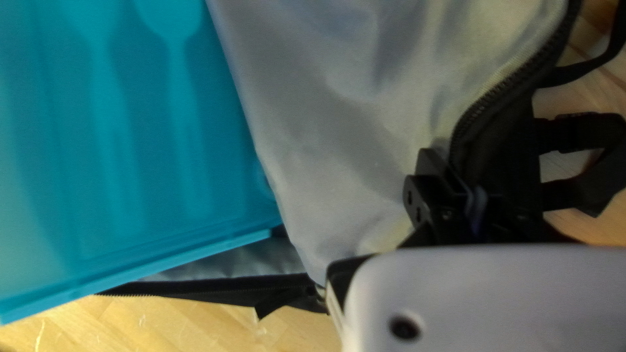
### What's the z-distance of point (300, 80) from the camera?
Its depth is about 19.9 centimeters.

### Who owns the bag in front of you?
Can't tell from the photo

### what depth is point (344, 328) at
Roughly 8.4 centimeters from the viewpoint.

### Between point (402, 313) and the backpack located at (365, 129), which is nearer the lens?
That would be point (402, 313).

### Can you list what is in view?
I can see a blue plastic container, an open bag with a grey lining and black straps, a wooden surface, and part of a gripper.

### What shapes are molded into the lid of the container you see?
Fork and spoon shapes

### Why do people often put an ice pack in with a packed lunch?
It keeps the food cold so that it stays fresh and safe to eat.

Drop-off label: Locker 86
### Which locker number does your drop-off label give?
Locker 86

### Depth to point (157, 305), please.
Maybe 32.6 centimeters.

